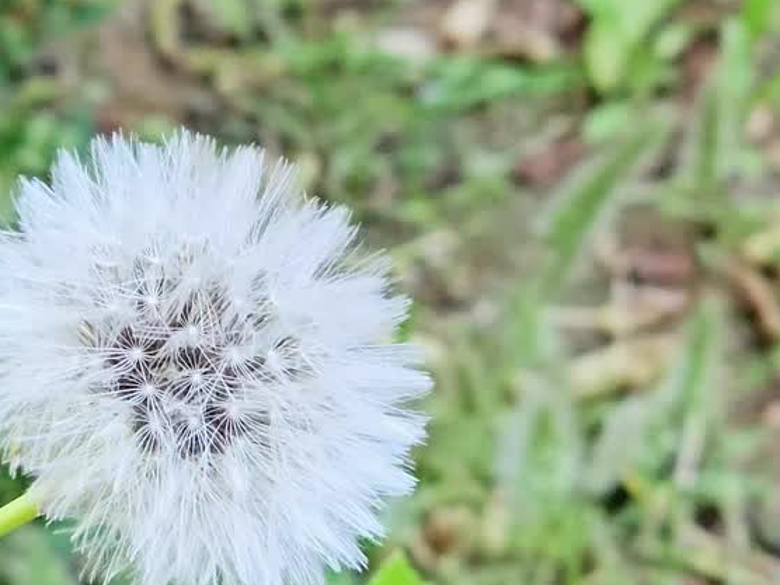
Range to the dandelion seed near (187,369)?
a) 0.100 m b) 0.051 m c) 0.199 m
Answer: c)
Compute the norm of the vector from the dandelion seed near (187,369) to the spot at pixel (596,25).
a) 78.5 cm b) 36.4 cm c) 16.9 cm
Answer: c)
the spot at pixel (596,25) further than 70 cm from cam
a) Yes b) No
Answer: b)
